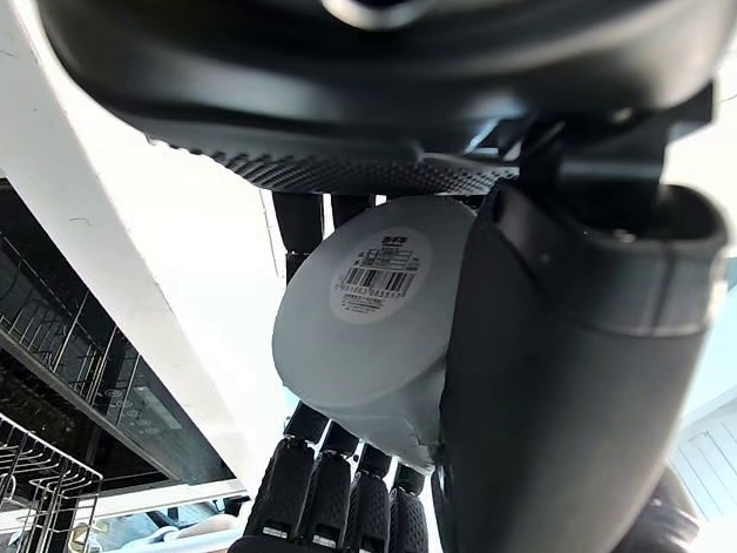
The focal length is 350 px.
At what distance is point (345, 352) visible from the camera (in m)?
0.095

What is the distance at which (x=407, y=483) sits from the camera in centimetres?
16.5

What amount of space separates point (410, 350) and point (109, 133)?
0.629 feet

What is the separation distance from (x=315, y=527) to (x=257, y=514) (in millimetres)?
22

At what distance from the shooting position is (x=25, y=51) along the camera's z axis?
0.138 metres

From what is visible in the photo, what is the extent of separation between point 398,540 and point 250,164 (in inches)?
5.92

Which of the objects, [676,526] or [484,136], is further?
[676,526]

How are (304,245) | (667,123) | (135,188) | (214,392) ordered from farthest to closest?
(214,392)
(135,188)
(304,245)
(667,123)

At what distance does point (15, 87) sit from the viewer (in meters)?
0.145

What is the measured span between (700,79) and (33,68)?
0.205 metres

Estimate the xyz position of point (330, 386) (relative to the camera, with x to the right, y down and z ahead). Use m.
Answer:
(-0.010, 0.029, 0.092)

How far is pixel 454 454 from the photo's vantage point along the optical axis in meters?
0.072

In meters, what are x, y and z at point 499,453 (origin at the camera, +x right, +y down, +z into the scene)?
(0.022, 0.030, 0.058)

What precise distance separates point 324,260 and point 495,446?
7.9 cm

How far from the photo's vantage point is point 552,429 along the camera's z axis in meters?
0.050

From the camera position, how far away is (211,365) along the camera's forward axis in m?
0.325

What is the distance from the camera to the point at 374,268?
0.105 metres

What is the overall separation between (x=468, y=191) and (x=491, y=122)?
2.09 inches

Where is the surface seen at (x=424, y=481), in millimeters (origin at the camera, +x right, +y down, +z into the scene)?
(27, 99, 164)

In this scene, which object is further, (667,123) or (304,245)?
(304,245)

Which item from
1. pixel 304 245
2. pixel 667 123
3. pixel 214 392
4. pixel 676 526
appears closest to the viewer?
pixel 667 123

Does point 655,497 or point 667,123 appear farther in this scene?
point 655,497

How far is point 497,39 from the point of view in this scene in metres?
0.039
